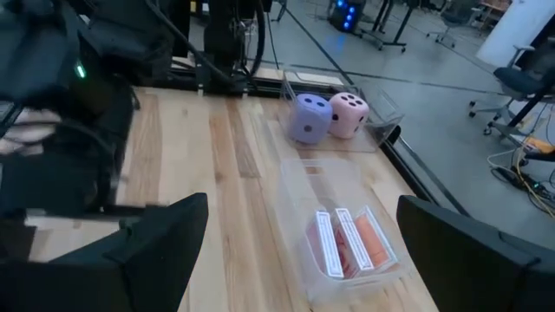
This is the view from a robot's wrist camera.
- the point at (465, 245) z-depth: 0.07 meters
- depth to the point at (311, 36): 4.40 meters
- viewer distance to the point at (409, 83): 3.84 meters
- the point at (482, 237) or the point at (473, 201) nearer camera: the point at (482, 237)
